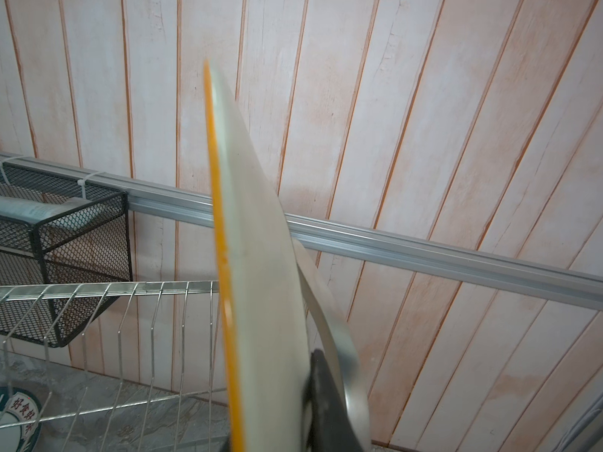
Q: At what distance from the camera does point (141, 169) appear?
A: About 35 centimeters.
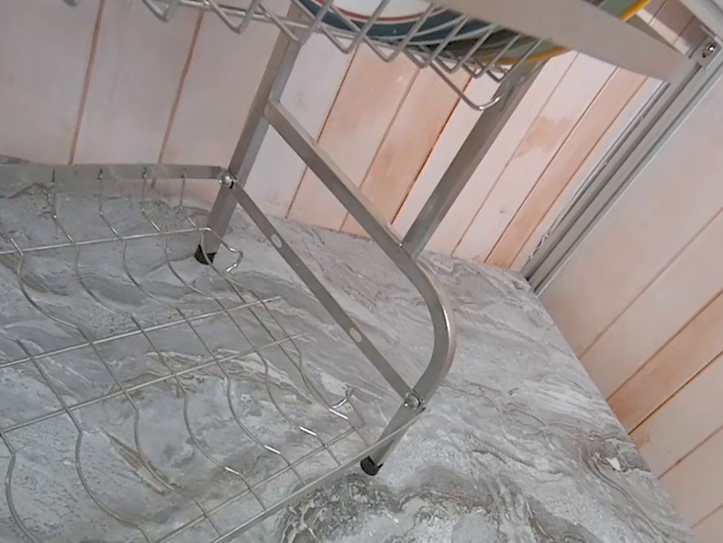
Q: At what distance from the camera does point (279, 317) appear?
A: About 54 centimeters.
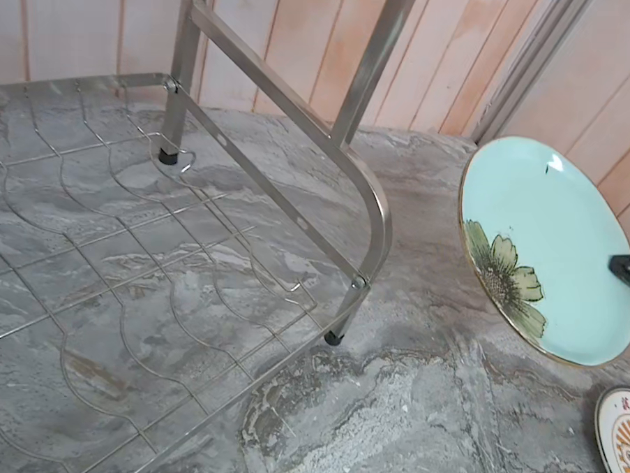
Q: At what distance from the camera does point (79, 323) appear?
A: About 36 centimeters.
